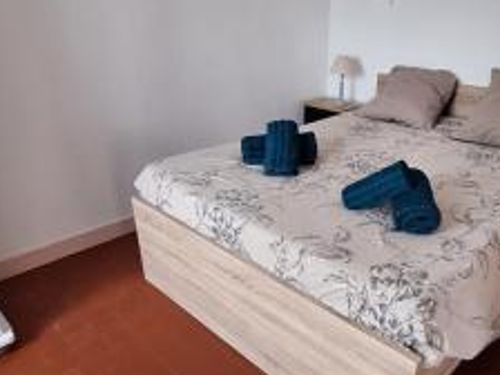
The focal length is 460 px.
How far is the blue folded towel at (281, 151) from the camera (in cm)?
196.1
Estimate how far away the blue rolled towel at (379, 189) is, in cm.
164.3
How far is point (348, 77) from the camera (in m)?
3.365
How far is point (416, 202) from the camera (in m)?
1.548
